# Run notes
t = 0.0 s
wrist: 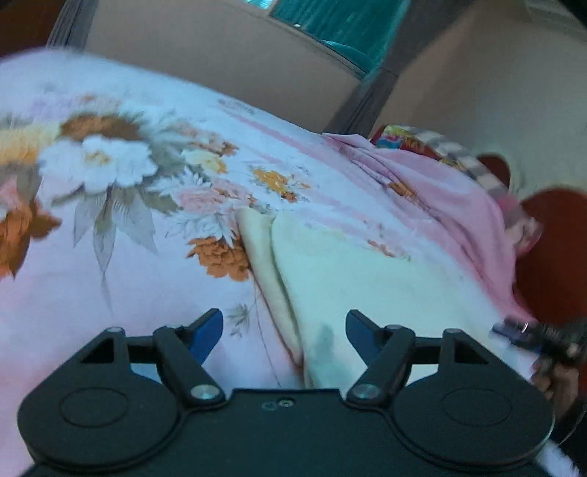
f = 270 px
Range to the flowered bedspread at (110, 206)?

17.8 centimetres

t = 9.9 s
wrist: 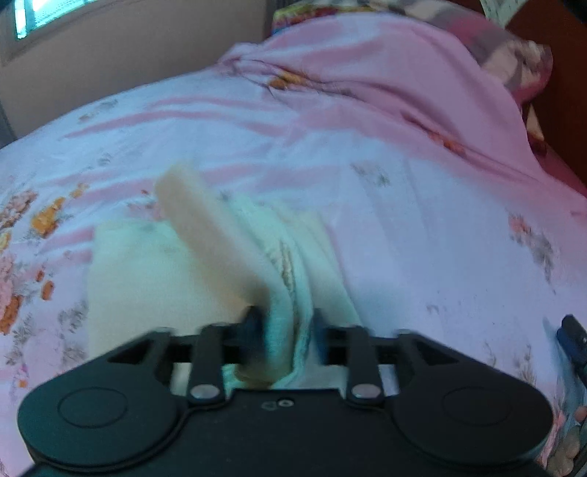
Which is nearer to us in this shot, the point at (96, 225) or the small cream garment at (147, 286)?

the small cream garment at (147, 286)

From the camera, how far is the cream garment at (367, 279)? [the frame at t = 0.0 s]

30.1 centimetres

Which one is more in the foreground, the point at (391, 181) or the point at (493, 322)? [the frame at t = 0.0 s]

the point at (493, 322)

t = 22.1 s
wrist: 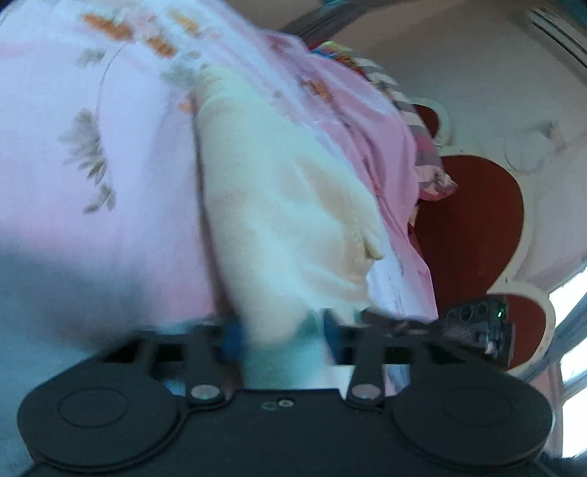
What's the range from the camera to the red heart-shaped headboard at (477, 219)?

94.2 centimetres

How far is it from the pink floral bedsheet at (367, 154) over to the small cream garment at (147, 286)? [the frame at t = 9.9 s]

30.4 centimetres

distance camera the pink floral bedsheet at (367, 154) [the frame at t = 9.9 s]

33.8 centimetres

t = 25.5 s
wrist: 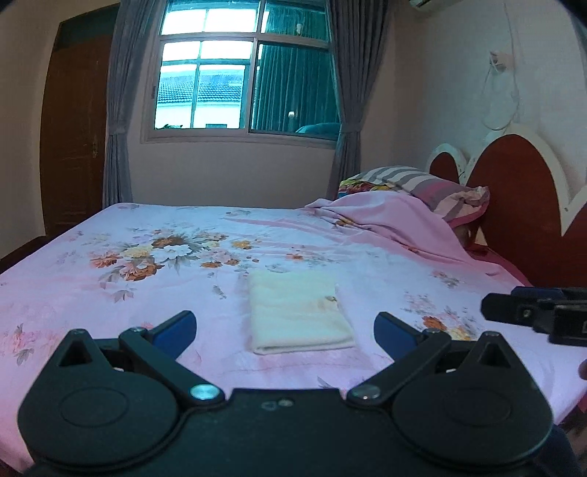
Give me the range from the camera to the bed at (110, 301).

48.9 centimetres

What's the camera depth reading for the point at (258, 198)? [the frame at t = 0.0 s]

31.6 centimetres

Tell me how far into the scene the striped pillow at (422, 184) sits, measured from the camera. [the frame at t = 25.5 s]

108.4 centimetres

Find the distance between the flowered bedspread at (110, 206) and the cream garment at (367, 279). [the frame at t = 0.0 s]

27.0 centimetres

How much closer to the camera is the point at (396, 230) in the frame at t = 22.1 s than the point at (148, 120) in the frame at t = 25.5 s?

95.4 centimetres

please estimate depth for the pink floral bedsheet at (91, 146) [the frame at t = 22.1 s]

8.9 centimetres

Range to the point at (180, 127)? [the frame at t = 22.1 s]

15.8 centimetres

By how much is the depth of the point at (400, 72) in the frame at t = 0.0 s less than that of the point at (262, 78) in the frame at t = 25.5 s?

55.8 centimetres

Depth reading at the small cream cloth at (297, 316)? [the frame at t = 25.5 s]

50.9 centimetres

